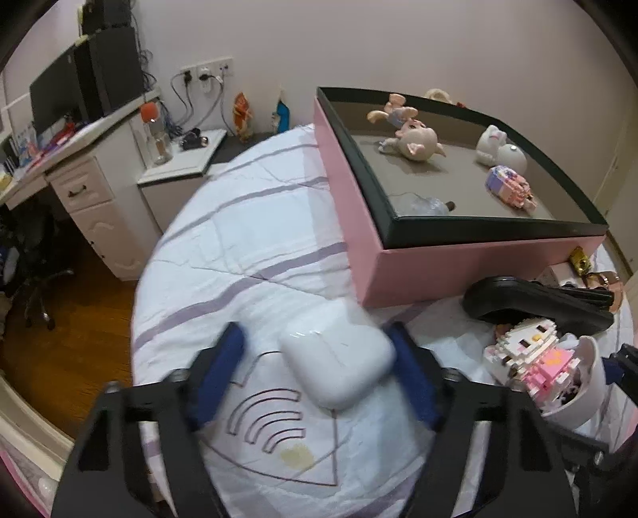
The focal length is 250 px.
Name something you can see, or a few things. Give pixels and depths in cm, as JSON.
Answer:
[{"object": "white earbud case", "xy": [337, 365], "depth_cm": 9.0}, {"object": "pink box", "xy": [471, 263], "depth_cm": 10.3}]

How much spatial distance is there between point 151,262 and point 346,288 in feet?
0.431

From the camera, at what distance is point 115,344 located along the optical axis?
76.6 centimetres

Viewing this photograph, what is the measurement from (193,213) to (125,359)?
3.246 feet

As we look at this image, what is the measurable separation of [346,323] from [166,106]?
1.249m

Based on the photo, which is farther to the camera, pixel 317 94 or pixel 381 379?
pixel 317 94

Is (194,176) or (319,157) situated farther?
(194,176)

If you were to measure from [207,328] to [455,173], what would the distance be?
10.19 inches

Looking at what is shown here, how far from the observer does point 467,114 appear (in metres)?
0.246

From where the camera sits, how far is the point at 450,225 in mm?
86

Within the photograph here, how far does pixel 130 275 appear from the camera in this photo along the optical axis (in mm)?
927

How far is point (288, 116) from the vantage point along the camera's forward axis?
843 mm

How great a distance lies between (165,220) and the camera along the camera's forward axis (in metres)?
0.905

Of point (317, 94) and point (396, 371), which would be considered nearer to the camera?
point (396, 371)

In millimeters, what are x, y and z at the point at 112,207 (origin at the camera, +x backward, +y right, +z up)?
(-631, -701, 190)

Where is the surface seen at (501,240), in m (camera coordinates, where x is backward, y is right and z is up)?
(-0.094, 0.092, 0.010)

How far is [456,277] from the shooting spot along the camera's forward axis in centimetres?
11.0

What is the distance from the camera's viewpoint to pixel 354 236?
0.128m
